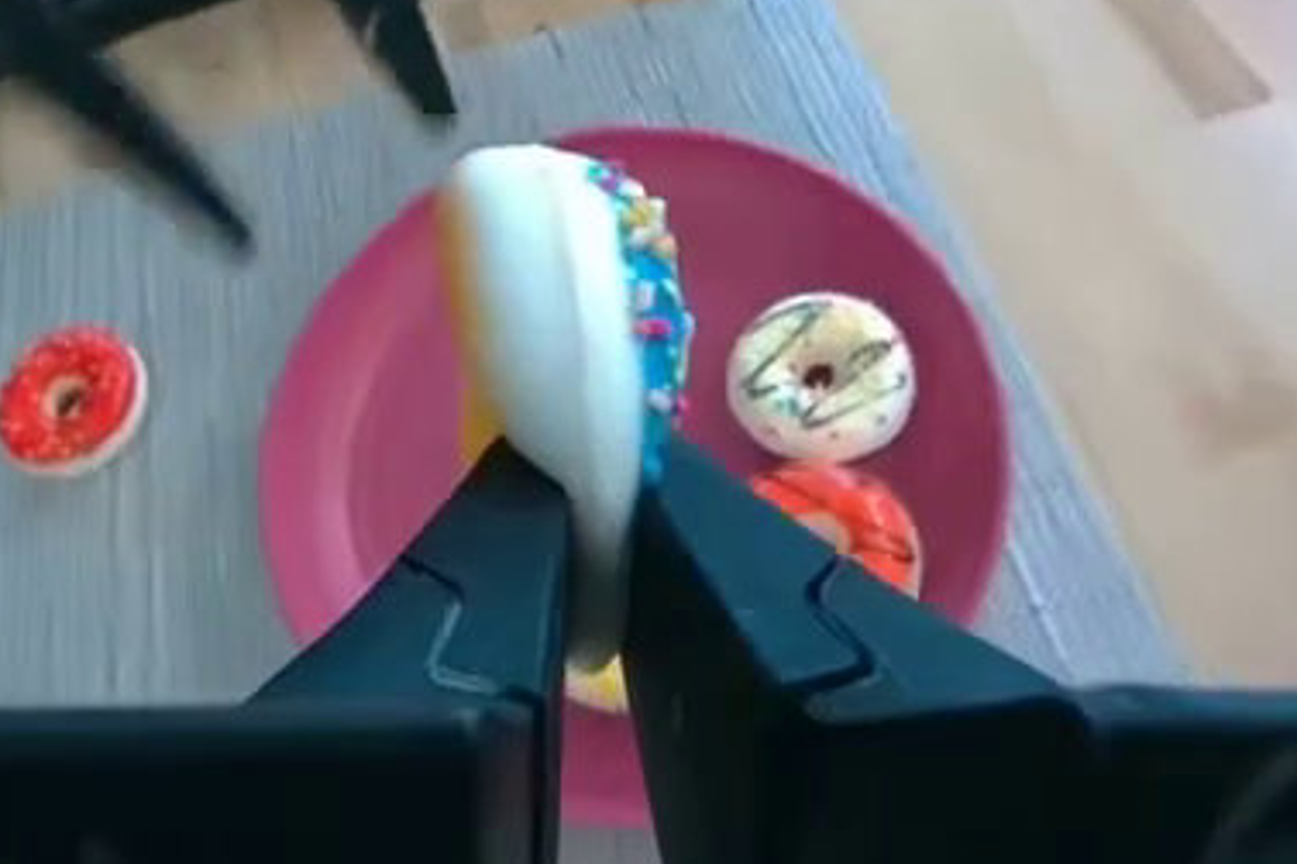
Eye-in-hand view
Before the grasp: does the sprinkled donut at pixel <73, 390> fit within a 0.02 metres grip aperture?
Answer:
no
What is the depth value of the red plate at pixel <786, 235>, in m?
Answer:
about 0.330 metres
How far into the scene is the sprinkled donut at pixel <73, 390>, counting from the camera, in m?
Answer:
about 0.362 metres
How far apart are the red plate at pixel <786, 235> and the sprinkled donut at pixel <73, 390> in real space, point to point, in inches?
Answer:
about 9.1 inches
